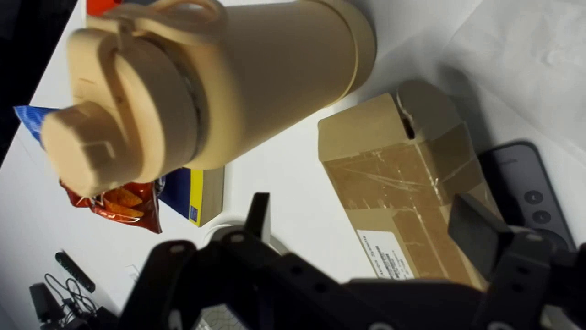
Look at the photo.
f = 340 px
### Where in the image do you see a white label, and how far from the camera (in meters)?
(389, 256), 0.325 meters

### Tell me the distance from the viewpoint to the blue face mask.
This photo doesn't show any blue face mask.

